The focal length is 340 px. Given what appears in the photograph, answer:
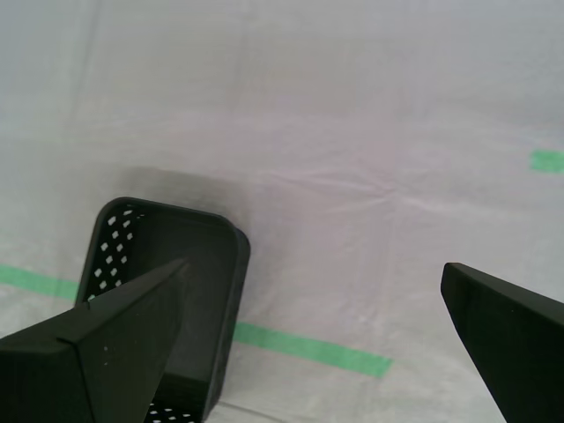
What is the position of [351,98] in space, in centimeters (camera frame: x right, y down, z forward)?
(6.3, -11.5, 33.7)

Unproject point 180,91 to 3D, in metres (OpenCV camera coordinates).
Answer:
(-0.116, -0.132, 0.366)

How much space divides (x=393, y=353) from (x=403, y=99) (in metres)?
0.240

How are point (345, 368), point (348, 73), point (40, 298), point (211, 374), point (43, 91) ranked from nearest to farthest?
1. point (211, 374)
2. point (345, 368)
3. point (348, 73)
4. point (40, 298)
5. point (43, 91)

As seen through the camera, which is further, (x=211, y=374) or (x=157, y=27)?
(x=157, y=27)

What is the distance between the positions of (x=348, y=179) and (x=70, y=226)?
30.4 centimetres

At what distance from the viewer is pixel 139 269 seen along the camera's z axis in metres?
0.349

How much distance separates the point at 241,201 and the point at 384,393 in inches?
8.75

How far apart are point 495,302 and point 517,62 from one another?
1.086 ft

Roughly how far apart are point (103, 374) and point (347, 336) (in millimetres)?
278

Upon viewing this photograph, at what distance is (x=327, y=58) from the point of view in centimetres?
34.5

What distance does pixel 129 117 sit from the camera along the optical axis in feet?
1.221

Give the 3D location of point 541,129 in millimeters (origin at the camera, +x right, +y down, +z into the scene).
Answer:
(231, -77, 306)

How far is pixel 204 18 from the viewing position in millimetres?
371

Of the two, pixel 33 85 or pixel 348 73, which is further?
pixel 33 85

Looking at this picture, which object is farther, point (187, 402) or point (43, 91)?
point (43, 91)

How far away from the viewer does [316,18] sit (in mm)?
352

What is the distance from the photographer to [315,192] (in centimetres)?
33.3

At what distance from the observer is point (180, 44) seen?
37.2 cm

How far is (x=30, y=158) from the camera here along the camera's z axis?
386 mm

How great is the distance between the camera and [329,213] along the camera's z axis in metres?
0.328

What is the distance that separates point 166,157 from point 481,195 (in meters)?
0.313

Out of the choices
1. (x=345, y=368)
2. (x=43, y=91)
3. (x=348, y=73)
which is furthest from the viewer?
(x=43, y=91)
